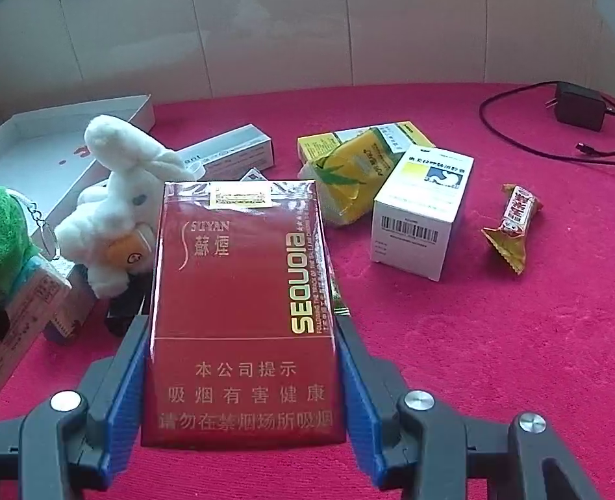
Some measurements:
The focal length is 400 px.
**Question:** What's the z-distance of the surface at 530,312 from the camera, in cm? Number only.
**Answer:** 22.9

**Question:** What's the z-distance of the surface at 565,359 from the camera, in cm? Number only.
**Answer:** 20.0

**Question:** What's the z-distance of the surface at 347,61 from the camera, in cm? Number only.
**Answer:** 49.5

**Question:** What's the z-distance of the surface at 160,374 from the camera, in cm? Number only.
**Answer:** 9.8

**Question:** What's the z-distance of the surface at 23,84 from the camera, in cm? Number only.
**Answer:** 48.6

